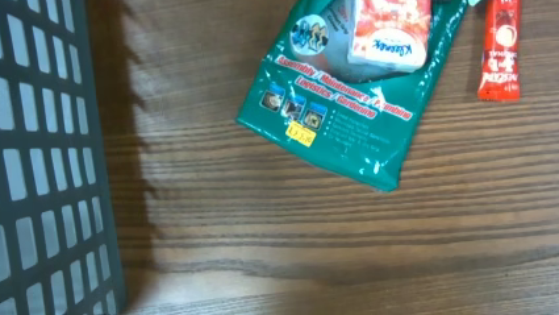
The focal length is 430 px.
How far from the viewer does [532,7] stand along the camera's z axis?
13.21 inches

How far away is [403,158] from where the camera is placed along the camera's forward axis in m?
0.33

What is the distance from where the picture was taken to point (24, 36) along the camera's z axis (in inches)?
10.31

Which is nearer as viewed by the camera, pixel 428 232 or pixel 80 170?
pixel 80 170

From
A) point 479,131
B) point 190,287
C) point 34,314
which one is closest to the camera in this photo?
point 34,314

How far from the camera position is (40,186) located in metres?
0.26

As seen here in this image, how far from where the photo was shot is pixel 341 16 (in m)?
0.33

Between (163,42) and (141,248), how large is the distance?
0.571 feet

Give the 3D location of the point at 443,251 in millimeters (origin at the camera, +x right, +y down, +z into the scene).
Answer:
(142, 80, 350)

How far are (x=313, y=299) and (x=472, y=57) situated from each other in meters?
0.24

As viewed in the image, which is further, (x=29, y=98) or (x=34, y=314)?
(x=29, y=98)

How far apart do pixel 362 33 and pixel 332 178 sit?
4.66 inches

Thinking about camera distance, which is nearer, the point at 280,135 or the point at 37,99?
the point at 37,99

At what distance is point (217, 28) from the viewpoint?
0.36 metres

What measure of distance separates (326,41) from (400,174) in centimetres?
12.3

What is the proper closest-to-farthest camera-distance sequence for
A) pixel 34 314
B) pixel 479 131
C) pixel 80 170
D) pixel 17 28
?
1. pixel 34 314
2. pixel 17 28
3. pixel 80 170
4. pixel 479 131

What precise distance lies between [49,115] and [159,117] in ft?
0.34

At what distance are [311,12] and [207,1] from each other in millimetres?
91

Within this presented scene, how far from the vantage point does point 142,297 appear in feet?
1.25

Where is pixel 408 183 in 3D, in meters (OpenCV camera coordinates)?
(0.109, 0.022, 0.351)

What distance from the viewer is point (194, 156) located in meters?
0.37

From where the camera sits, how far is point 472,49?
13.47 inches

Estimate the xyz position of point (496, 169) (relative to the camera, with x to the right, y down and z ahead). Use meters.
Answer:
(0.184, 0.010, 0.343)
